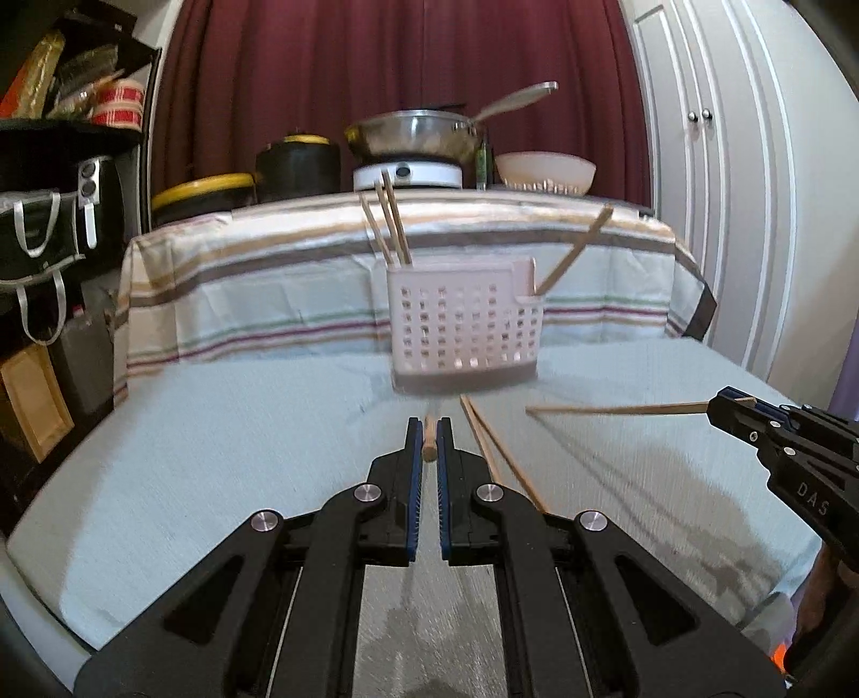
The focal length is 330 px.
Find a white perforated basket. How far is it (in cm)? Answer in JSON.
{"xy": [466, 318], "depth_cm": 36.7}
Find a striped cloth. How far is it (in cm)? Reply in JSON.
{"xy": [282, 280], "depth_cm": 54.2}
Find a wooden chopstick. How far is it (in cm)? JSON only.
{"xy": [606, 211], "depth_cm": 29.4}
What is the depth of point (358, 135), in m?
0.605
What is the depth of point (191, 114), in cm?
72.3
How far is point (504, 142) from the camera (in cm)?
94.8
